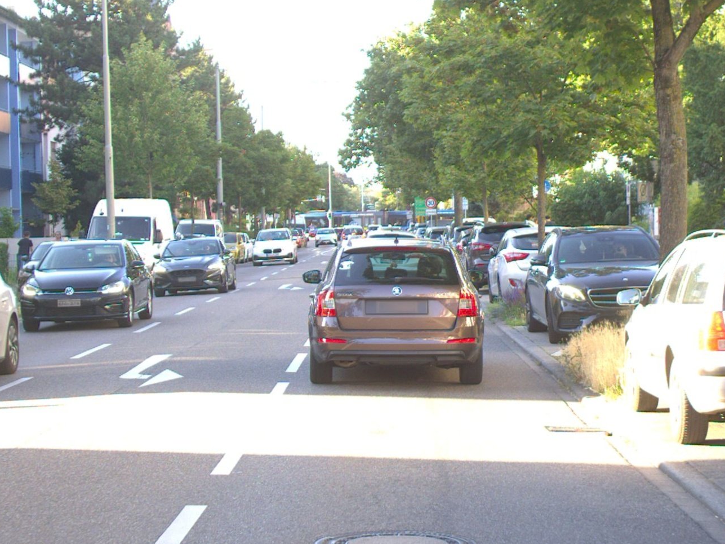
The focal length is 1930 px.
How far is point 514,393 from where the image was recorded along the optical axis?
18632mm

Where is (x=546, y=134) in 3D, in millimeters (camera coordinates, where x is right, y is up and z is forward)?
(3046, 2259, 31835)

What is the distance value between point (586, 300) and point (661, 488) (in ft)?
41.8

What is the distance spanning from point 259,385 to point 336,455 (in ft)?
20.3

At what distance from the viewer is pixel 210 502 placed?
11061 mm

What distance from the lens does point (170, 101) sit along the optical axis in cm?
6177

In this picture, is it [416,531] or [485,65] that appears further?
[485,65]

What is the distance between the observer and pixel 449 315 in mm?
17997

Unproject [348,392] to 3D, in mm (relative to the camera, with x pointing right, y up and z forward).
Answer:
(-135, -1155, 18762)

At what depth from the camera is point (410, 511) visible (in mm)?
10628

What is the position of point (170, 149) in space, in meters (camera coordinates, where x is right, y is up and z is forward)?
(-6.11, 3.88, 61.62)

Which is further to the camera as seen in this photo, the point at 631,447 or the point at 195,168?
the point at 195,168

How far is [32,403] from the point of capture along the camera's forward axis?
58.5 ft

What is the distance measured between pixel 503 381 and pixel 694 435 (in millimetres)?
6940

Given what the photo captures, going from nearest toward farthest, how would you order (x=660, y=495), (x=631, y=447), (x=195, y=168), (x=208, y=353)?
(x=660, y=495)
(x=631, y=447)
(x=208, y=353)
(x=195, y=168)

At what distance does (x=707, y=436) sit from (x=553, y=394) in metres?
5.41

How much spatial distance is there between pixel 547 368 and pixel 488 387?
11.0ft

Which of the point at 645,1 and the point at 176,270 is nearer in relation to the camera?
the point at 645,1

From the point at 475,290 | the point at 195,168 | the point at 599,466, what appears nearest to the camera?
the point at 599,466

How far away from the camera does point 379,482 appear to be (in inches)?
466

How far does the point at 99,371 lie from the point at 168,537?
12293 millimetres

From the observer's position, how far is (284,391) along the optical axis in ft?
61.3

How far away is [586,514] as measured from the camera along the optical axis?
1055 centimetres
